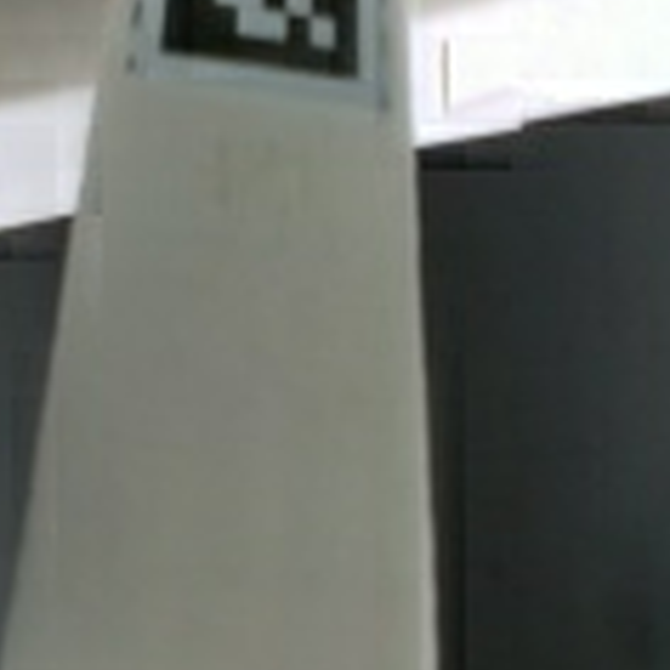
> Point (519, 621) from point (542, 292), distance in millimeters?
109
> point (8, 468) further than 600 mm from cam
Nope.
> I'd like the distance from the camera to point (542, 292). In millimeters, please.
260
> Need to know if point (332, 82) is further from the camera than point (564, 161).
Nope.
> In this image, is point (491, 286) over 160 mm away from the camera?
Yep.
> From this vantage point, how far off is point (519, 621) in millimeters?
344
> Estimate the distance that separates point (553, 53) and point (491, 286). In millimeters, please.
82
